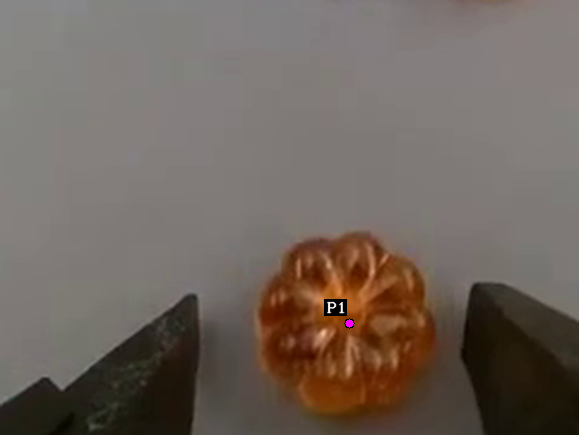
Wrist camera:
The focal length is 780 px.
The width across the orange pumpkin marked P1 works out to two centimetres.
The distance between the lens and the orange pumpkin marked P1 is ten centimetres.
